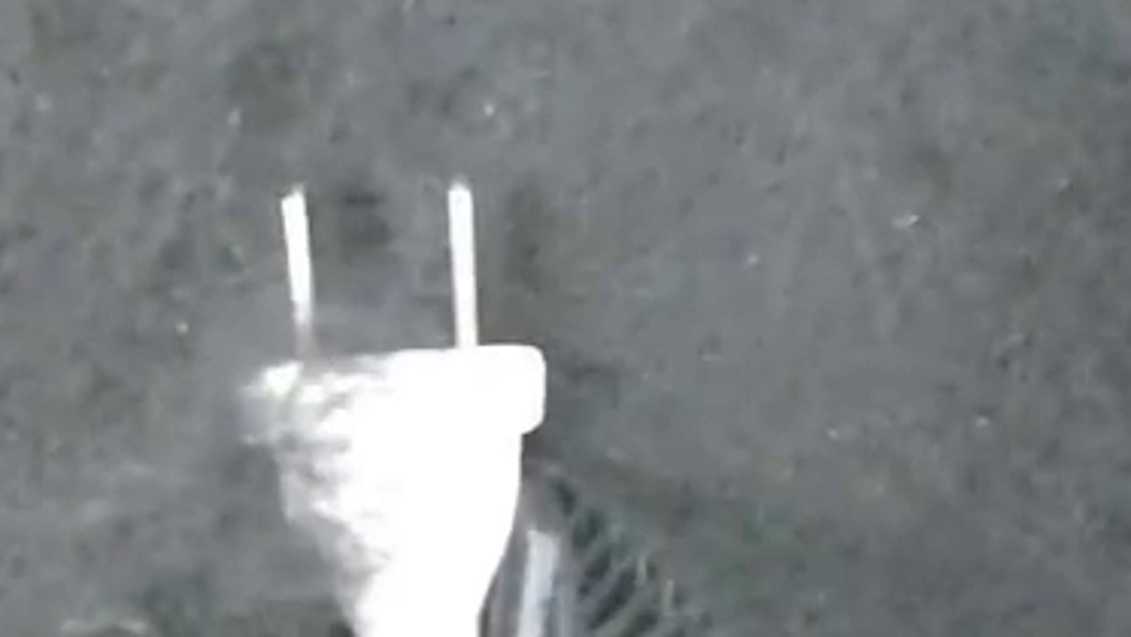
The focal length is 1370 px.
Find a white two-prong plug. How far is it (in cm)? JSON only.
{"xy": [398, 444], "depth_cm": 11.1}
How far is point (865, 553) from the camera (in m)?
0.128
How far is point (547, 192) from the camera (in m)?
0.121
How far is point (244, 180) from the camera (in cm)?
11.7
